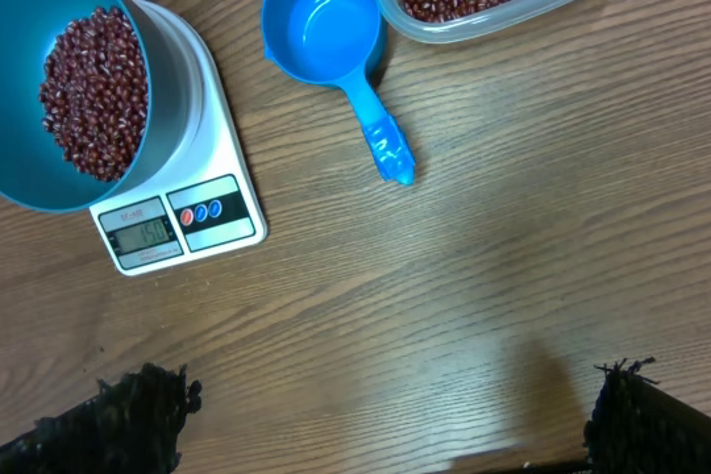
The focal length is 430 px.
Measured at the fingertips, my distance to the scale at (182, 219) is thirty-three centimetres.
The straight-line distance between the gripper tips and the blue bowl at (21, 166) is thirty-six centimetres.
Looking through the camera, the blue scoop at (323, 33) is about thirty-four centimetres away.
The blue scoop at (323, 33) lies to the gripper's left.
